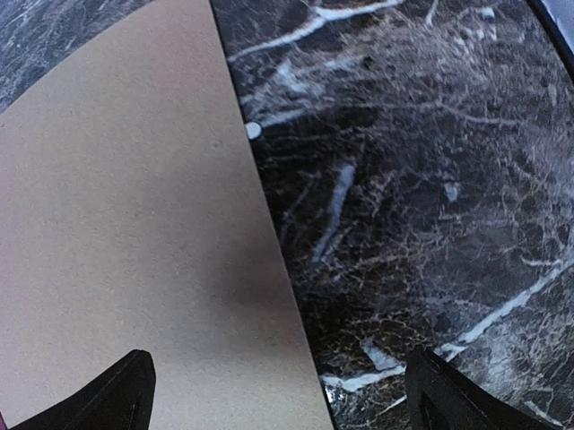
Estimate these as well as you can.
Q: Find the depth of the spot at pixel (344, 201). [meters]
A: Around 0.122 m
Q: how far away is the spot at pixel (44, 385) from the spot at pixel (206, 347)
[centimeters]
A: Around 15.1 cm
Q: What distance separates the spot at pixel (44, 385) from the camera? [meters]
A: Around 0.153 m
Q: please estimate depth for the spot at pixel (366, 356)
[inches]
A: Around 4.6 in
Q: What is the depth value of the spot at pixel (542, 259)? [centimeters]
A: Around 10.2 cm
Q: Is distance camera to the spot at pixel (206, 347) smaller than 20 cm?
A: Yes
